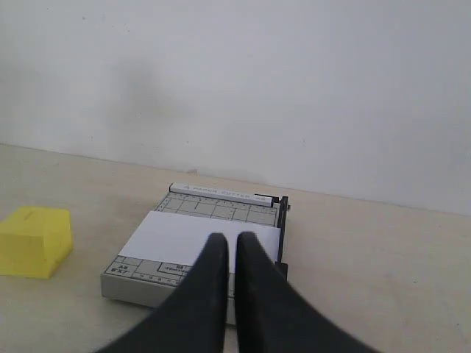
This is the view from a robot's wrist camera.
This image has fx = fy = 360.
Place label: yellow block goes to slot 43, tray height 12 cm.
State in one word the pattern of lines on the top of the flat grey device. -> Grid
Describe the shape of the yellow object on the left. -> The yellow object is shaped like a cube.
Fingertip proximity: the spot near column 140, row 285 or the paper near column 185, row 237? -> spot near column 140, row 285
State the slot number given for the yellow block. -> The yellow block goes to slot 43.
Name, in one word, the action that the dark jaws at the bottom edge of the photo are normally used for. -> Gripping
